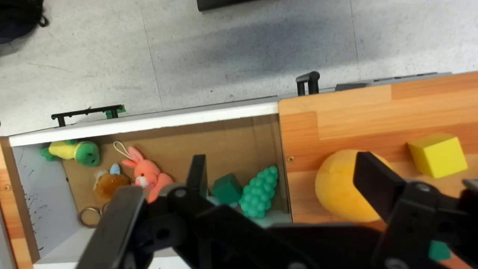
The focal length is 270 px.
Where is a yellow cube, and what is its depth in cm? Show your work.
Location: (439, 156)
Endpoints: (431, 135), (444, 176)
Span in the image = sqrt((444 - 431)**2 + (176 - 135)**2) = 43 px
Physical span ~ 3.8 cm
Distance = focal length * physical span / span in the image = 270 * 3.8 / 43 = 23.9 cm
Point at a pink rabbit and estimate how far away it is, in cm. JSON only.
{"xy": [148, 173], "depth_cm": 37.7}
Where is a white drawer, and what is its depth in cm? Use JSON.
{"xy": [149, 125], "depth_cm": 31.1}
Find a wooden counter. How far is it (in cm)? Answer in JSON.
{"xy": [343, 120], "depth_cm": 26.8}
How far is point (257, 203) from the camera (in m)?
0.368
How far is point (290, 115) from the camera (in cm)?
27.5
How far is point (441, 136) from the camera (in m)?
0.245
